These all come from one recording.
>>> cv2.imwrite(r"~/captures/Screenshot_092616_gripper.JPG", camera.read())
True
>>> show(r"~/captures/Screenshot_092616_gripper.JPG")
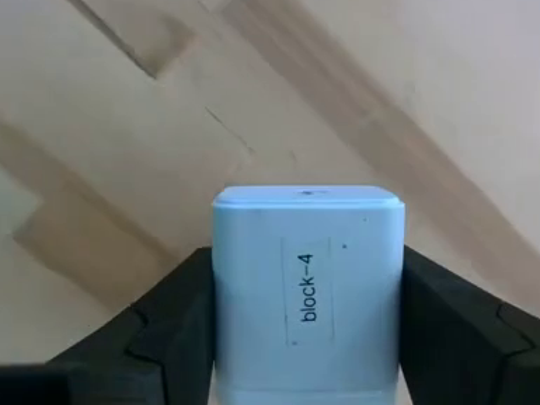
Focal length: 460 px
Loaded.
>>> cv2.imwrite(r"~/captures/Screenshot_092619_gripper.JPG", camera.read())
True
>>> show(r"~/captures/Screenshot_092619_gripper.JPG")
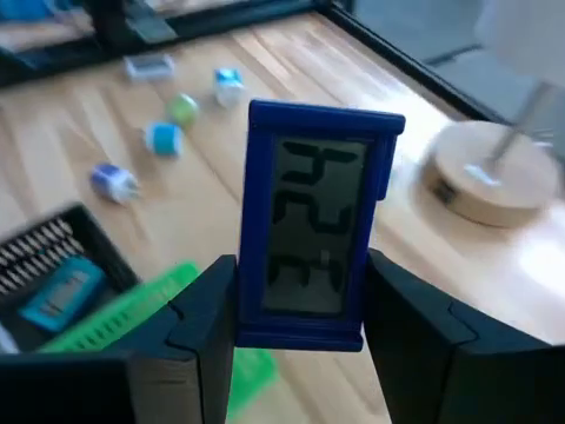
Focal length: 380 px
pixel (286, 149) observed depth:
9.1 centimeters
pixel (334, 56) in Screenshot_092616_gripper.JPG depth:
12.9 centimeters
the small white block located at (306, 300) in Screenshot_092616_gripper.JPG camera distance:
8.8 centimeters
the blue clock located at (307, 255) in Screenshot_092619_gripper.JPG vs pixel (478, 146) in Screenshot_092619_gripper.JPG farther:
pixel (478, 146) in Screenshot_092619_gripper.JPG
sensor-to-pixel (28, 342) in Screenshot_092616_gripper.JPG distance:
12.6 centimeters
